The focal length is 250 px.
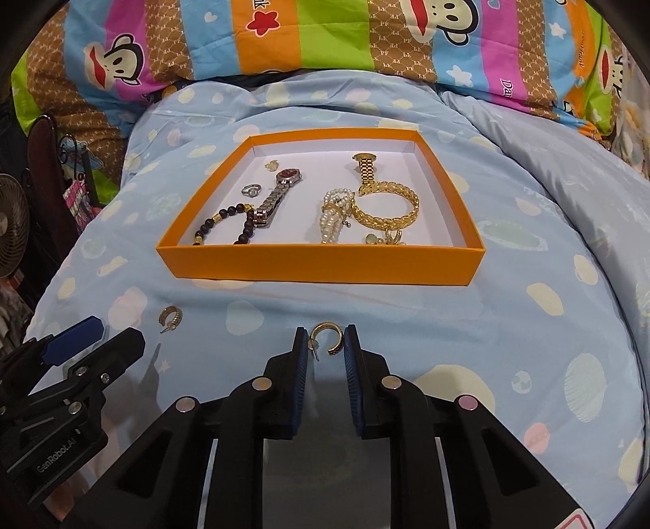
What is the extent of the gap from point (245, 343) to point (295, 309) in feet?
0.110

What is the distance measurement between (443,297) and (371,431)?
0.323 feet

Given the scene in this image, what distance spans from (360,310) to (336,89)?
446 millimetres

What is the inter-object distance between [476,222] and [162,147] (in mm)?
639

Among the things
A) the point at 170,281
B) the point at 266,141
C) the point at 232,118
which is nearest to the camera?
the point at 170,281

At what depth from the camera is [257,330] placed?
13.4 centimetres

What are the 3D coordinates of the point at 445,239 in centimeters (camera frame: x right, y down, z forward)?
(8.7, -2.5, 16.8)

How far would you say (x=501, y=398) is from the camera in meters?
0.093

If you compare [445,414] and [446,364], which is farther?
[446,364]

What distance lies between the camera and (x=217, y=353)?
0.413ft

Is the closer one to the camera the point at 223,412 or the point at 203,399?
the point at 223,412

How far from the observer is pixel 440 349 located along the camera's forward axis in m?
0.116

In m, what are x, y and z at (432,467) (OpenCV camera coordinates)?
(0.024, 0.044, 0.041)

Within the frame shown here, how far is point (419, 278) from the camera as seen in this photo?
0.455 ft

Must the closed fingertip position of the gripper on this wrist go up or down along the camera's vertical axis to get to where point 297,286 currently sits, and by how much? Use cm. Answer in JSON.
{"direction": "up", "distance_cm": 2.9}

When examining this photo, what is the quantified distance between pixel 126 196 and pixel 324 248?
14.41 inches

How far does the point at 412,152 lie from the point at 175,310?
0.292m

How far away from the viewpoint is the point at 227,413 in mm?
62

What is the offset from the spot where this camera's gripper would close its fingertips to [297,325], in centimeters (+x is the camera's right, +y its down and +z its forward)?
(-1.7, -0.9, 0.5)

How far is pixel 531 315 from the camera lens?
119 mm

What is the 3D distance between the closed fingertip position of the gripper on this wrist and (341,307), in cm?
2.1

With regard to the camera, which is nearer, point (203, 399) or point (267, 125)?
point (203, 399)

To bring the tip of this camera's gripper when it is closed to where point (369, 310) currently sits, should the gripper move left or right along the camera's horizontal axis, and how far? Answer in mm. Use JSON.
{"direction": "right", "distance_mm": 22}

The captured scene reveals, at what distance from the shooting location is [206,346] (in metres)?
0.129

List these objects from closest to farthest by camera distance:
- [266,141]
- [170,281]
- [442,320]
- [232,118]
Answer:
1. [442,320]
2. [170,281]
3. [266,141]
4. [232,118]

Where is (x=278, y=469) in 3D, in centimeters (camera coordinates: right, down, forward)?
(-2.1, 8.7, 8.6)

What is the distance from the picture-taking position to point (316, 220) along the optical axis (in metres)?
0.193
